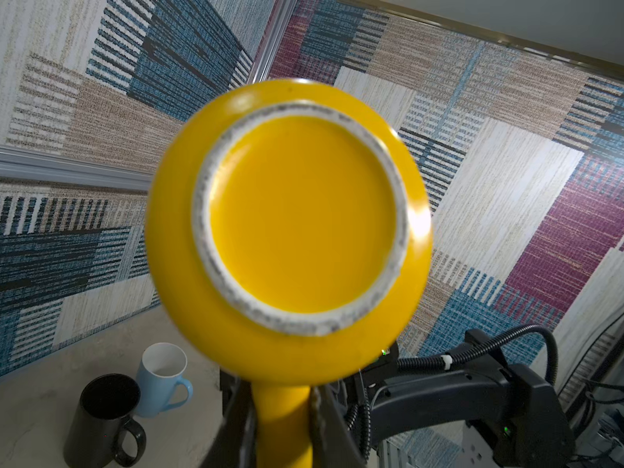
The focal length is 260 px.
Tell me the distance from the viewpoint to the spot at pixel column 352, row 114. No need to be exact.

0.06 m

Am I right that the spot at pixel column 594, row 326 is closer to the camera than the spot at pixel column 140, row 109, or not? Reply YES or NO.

NO

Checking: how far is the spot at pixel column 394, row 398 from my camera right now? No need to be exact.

0.25 m

